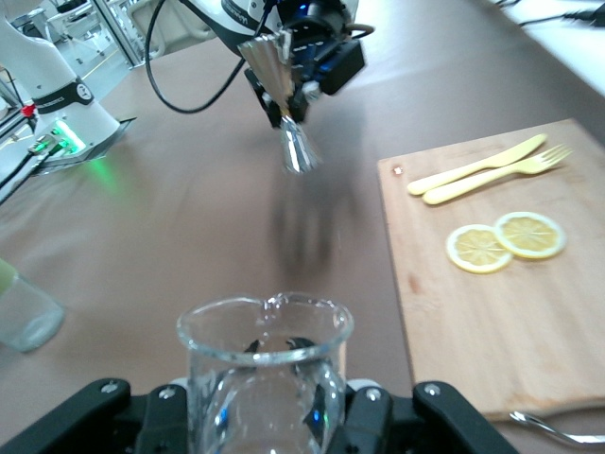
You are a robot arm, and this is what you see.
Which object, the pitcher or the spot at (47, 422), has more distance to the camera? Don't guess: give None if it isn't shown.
the pitcher

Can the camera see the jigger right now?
yes

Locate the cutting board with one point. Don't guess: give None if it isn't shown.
(492, 312)

